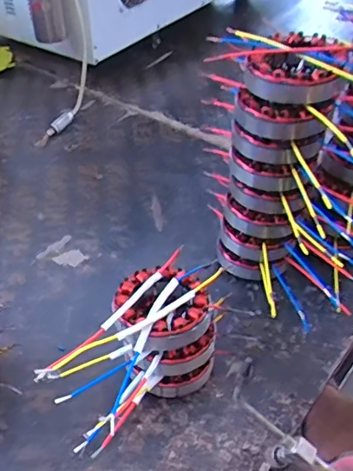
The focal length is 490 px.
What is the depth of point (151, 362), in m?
0.410
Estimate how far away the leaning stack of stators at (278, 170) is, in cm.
52.7
